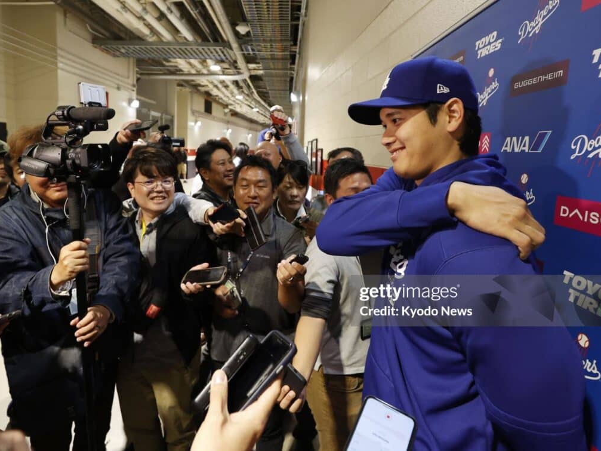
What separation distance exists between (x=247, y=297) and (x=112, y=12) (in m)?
7.32

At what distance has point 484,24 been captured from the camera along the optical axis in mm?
1432

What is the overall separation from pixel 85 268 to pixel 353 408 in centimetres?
115

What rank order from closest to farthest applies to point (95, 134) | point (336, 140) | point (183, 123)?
1. point (336, 140)
2. point (95, 134)
3. point (183, 123)

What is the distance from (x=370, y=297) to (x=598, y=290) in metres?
0.64

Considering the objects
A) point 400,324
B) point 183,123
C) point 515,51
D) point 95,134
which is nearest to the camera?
point 400,324

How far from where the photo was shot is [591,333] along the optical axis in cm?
94

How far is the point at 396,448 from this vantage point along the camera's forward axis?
79 cm

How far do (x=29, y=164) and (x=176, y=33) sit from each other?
10388 millimetres

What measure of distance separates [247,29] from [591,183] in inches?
405

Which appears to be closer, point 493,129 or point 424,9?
point 493,129

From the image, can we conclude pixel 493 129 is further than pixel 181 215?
No

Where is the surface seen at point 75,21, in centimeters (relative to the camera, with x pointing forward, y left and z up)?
(838, 498, 450)

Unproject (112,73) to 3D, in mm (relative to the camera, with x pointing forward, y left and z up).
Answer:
(10502, 5188, 4176)

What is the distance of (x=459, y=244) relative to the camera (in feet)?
2.50

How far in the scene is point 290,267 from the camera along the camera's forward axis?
1326mm

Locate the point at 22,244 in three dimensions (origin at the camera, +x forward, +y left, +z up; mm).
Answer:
(1376, 1016, -68)

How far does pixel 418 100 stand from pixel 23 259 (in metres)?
1.41

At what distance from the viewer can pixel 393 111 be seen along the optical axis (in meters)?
0.95

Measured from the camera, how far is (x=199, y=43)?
9130 mm

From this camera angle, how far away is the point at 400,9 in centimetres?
248

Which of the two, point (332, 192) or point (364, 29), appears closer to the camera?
point (332, 192)

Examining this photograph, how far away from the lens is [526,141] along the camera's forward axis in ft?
3.93
